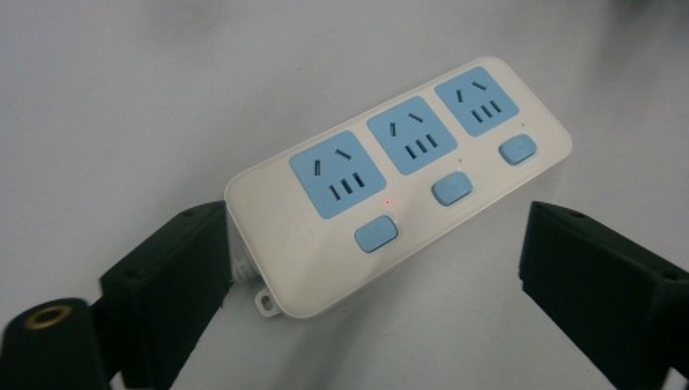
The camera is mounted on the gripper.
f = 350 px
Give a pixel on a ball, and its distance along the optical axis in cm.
This image doesn't seem to have a ball in it.

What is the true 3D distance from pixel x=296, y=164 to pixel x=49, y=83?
16.4 cm.

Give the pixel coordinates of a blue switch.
x=374, y=234

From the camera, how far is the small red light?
15.9 cm.

